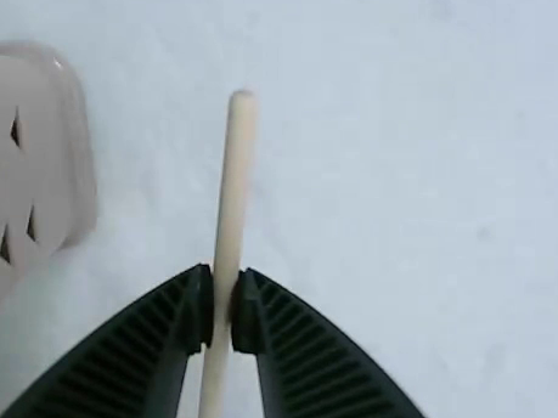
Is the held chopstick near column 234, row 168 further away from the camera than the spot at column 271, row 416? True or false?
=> True
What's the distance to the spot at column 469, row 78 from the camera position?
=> Roughly 18.0 cm.
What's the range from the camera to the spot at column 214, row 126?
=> Estimated at 18.7 cm.
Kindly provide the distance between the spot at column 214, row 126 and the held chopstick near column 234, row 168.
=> Somewhere around 5.8 cm.
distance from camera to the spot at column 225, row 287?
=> The depth is 13.9 cm.
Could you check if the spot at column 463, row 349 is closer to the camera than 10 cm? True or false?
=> False
